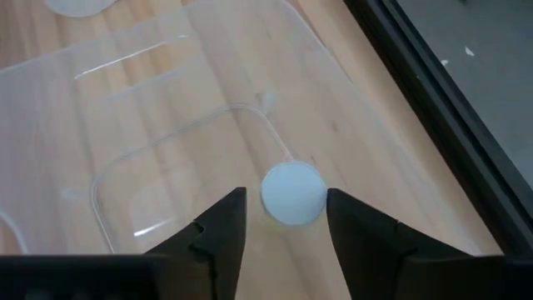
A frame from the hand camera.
<question>Compute the distance from the fingertips to the white-capped medicine bottle. I need it in cm. Return JSON.</question>
<answer>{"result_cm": 0.3}</answer>
